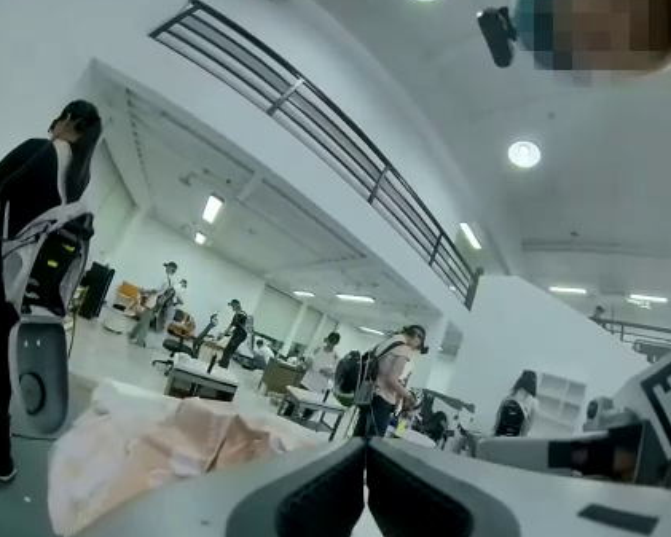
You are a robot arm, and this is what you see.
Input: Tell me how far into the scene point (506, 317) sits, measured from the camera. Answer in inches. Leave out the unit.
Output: 147.2
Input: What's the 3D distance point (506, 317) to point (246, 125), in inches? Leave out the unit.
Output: 188.5
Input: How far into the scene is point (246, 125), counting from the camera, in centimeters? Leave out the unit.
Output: 216.7
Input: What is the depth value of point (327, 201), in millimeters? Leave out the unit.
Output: 2629
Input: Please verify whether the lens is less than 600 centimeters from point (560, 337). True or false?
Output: true
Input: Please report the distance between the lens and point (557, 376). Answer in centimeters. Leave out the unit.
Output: 249.4
